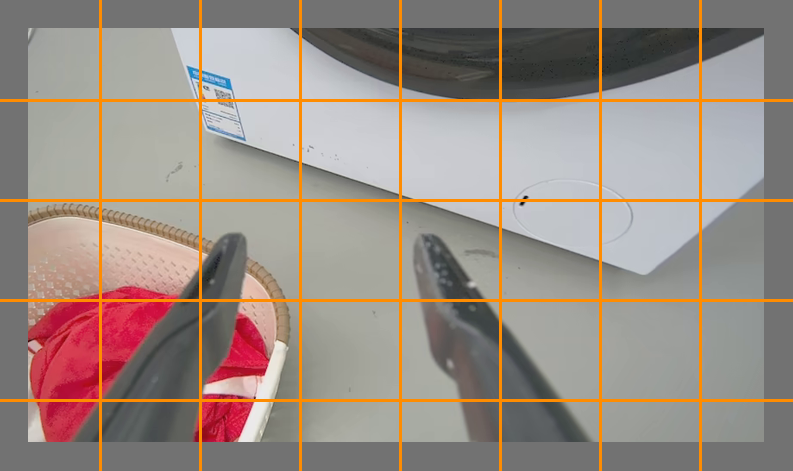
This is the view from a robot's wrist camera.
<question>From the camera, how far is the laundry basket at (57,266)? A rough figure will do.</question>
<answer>38 cm.</answer>
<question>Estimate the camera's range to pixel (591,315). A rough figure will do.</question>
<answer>54 cm.</answer>
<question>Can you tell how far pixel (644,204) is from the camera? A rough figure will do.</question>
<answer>46 cm.</answer>
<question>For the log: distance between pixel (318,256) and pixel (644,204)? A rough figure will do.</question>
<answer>35 cm.</answer>
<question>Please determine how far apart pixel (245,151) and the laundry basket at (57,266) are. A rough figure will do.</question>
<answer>32 cm.</answer>
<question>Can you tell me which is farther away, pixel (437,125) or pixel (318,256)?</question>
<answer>Pixel (318,256).</answer>
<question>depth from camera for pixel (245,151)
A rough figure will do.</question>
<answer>63 cm.</answer>
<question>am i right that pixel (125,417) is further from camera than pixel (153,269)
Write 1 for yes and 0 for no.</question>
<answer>0</answer>
